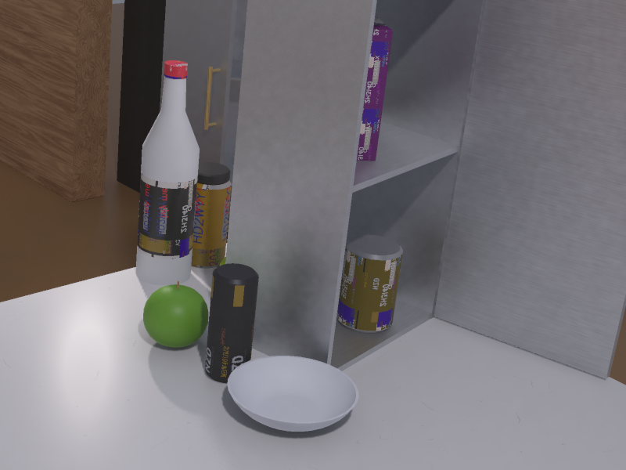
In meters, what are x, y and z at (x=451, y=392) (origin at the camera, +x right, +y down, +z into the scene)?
(0.167, 0.189, 1.387)

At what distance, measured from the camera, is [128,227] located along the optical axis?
3.64 meters

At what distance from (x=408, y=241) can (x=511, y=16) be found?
33.9 centimetres

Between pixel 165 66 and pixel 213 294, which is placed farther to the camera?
pixel 165 66

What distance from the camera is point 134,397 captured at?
1.30m

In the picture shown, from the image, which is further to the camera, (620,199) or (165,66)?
(165,66)

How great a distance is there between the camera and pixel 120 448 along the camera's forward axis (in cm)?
120.2

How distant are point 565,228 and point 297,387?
0.39 m

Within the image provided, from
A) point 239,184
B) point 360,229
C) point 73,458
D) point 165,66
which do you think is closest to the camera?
point 73,458

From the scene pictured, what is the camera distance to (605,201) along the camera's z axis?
1.39 metres

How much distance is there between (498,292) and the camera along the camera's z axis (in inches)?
59.21

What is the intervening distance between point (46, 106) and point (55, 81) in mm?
109

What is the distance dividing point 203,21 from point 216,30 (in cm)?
5.5

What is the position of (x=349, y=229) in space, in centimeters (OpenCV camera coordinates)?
(5.1, -0.8, 161.2)

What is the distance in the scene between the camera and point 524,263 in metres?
1.47

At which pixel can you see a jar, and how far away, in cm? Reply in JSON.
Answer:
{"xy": [211, 215], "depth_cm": 160.3}

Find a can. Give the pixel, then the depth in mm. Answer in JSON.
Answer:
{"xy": [369, 283], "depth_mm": 1458}

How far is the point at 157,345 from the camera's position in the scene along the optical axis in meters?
1.42

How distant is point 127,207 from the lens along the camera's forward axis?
379.6cm
